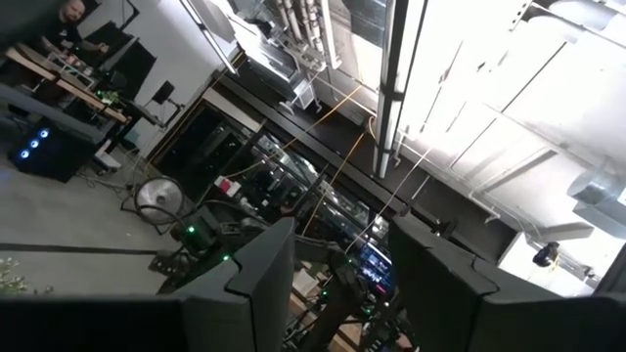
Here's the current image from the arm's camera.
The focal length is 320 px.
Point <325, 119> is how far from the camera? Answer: Roughly 456.7 centimeters from the viewpoint.
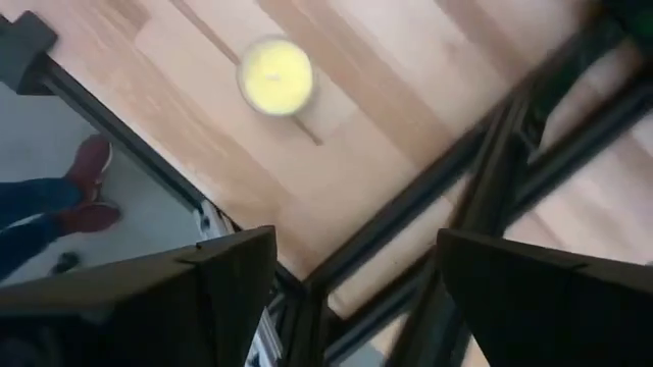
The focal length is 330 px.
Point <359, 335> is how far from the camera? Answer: Roughly 27.8 centimeters from the viewpoint.
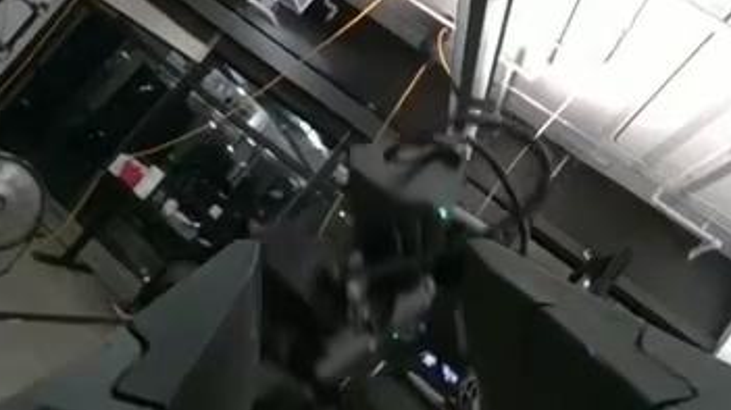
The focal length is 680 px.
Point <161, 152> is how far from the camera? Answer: Roughly 390.5 centimeters from the viewpoint.
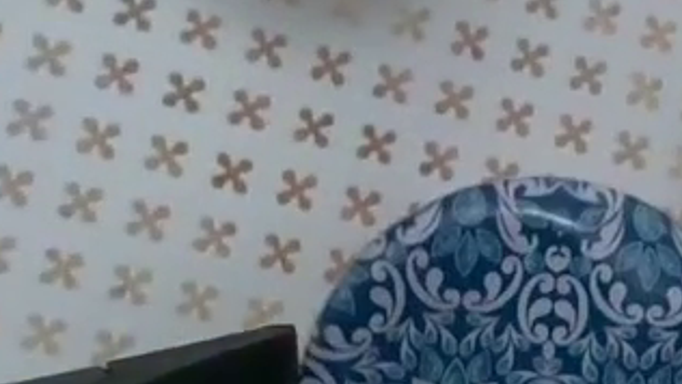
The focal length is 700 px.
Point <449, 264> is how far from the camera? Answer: Roughly 8.7 centimeters from the viewpoint.
